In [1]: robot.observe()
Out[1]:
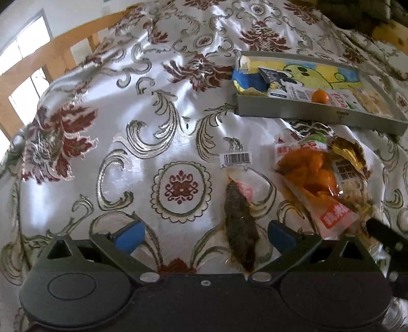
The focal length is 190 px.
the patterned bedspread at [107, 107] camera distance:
8.3 inches
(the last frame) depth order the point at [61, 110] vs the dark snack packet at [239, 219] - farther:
The point at [61, 110]
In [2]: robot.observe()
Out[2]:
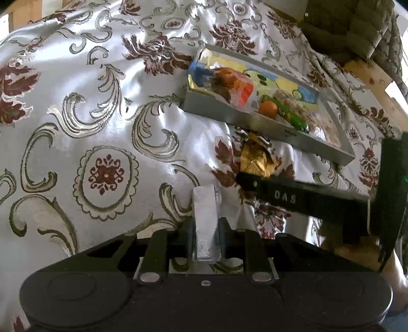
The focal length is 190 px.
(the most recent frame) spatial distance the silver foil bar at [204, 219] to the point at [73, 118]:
6.6 inches
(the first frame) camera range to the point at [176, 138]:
9.2 inches
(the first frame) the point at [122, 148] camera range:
8.0 inches
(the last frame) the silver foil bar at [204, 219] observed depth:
5.5 inches
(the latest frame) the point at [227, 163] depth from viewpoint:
9.3 inches
